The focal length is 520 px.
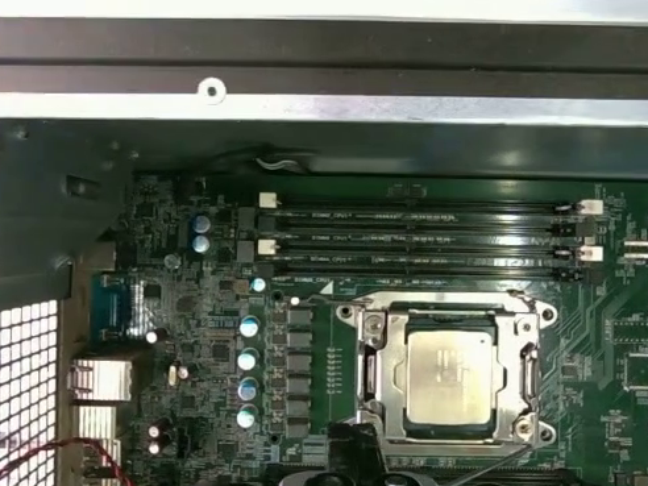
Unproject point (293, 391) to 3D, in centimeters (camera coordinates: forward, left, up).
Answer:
(23.7, 1.4, -6.7)

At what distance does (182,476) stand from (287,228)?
12.5 centimetres

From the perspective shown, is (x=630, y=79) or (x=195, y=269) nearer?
(x=630, y=79)

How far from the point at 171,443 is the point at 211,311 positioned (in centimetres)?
6.2

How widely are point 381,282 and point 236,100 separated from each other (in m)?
0.161

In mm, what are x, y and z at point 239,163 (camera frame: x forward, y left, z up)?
(222, 36, 34)

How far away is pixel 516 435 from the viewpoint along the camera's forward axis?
239 millimetres

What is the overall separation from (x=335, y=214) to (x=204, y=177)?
6.3cm

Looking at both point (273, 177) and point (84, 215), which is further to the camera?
point (273, 177)

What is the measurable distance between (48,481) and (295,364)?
108 mm

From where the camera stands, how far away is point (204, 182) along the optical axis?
0.800ft

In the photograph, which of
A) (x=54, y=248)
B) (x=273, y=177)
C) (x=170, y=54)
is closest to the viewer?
(x=170, y=54)

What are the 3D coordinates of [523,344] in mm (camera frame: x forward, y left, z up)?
(239, -91, -46)

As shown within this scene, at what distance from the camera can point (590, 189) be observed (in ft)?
0.804

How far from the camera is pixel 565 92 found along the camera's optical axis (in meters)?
0.096

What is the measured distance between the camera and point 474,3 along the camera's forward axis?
0.878 feet

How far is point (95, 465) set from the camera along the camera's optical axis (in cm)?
22.9

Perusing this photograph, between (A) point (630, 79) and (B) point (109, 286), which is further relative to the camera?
(B) point (109, 286)

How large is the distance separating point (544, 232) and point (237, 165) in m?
0.144

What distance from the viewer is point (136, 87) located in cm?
9.5

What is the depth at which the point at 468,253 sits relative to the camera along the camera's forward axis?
0.243 m

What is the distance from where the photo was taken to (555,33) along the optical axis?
0.094m

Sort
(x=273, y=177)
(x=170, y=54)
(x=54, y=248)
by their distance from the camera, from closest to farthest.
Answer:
(x=170, y=54) < (x=54, y=248) < (x=273, y=177)
